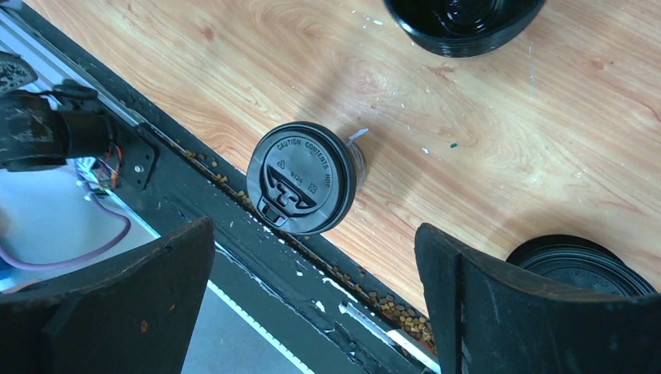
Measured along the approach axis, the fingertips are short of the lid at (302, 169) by 8.7 cm.
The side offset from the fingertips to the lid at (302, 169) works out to 1.3 cm left.
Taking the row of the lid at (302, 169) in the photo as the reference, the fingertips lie below it.
